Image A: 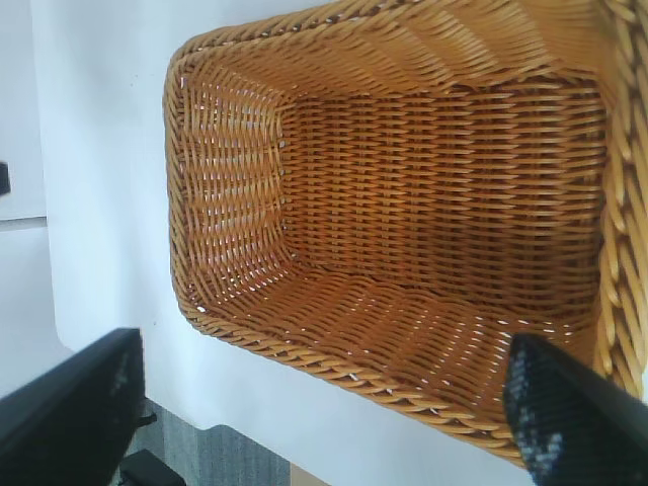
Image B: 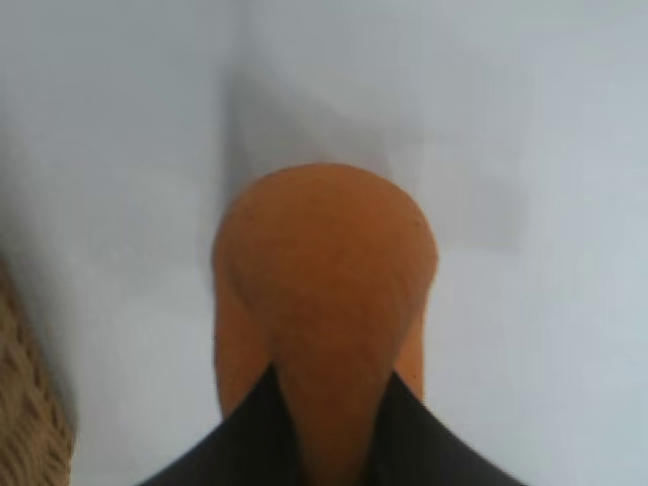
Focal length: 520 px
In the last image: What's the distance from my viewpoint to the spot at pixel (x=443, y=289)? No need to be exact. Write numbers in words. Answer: one hundred seventy-three millimetres
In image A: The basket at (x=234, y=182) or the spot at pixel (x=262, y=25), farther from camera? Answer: the basket at (x=234, y=182)
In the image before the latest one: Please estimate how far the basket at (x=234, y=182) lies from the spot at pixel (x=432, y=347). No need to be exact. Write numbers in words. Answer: one hundred eighty-three millimetres
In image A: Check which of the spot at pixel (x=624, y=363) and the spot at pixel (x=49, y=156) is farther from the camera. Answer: the spot at pixel (x=49, y=156)
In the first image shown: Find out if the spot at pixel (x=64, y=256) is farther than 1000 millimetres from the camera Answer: no
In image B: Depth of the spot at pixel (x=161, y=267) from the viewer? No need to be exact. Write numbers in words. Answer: one hundred eighty-six millimetres
